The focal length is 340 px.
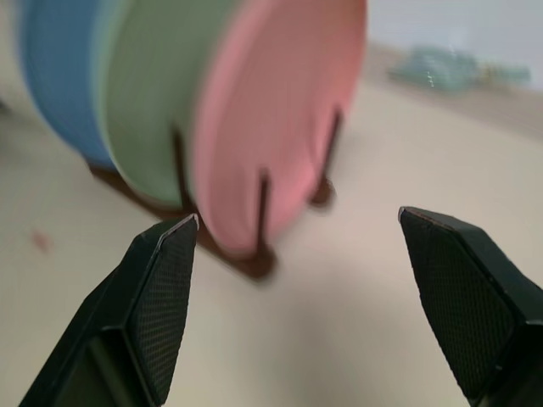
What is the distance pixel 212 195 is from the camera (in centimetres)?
16.4

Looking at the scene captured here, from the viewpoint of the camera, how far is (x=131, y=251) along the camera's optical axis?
7.1 centimetres

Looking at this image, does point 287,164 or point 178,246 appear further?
point 287,164

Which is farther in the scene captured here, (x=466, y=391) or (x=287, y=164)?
(x=287, y=164)

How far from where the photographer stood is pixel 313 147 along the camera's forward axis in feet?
0.908

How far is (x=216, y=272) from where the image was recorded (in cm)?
26.1

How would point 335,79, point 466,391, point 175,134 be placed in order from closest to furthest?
point 466,391
point 175,134
point 335,79

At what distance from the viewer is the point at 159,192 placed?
223 mm

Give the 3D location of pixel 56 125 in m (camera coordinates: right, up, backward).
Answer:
(-0.155, 0.057, -0.244)

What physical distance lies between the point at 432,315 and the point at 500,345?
0.022m

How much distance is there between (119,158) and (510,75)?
0.563m

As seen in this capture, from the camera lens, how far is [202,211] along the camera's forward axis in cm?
16.5

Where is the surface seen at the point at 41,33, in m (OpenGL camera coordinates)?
(-0.141, 0.106, -0.207)

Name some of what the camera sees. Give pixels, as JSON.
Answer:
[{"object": "pink plate", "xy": [280, 111]}]

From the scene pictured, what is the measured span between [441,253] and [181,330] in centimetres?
6.5

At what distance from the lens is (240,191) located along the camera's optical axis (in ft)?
0.651

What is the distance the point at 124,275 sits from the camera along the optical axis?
0.215 ft
